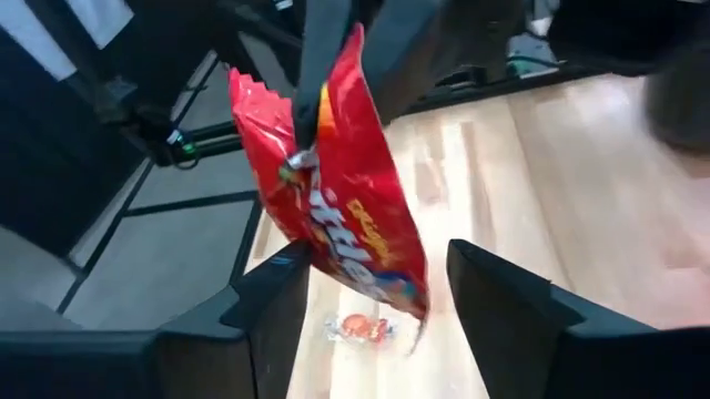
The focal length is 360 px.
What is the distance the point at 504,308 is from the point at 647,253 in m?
0.357

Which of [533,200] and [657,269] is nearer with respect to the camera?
[657,269]

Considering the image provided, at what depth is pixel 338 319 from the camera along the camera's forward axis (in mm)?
393

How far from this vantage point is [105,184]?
2.292m

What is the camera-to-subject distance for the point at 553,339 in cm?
6.2

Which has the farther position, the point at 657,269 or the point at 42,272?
the point at 42,272

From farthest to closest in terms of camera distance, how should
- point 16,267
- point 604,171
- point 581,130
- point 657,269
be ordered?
point 16,267 > point 581,130 > point 604,171 > point 657,269

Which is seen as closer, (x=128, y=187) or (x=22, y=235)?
(x=22, y=235)

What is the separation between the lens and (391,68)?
0.081 metres

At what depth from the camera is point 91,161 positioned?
7.288ft

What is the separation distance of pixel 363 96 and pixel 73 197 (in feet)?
8.716

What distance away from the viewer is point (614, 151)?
0.416 m

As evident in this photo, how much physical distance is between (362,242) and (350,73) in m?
0.040

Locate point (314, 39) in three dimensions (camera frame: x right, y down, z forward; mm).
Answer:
(-9, -37, 84)

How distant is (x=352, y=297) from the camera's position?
40.5 cm

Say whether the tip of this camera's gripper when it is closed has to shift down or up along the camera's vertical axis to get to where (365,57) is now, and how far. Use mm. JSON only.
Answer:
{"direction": "up", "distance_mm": 50}

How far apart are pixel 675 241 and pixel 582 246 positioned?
7.6 cm

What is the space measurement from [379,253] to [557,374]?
0.043 meters

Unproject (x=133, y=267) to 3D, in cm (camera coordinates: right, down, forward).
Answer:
(-101.7, 32.9, 166.1)

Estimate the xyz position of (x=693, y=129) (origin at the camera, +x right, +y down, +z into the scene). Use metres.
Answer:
(0.337, -0.067, 0.354)

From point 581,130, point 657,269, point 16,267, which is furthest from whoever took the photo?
point 16,267

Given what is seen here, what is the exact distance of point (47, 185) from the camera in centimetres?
202.1

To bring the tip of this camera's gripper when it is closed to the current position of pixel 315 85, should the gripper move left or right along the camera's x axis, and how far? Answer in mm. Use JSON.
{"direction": "left", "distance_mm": 19}

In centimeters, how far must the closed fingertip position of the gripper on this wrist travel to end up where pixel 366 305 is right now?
30.1

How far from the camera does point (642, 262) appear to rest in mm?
332

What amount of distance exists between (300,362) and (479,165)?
320mm

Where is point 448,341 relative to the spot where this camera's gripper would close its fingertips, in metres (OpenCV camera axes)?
(0.080, 0.120, 0.234)
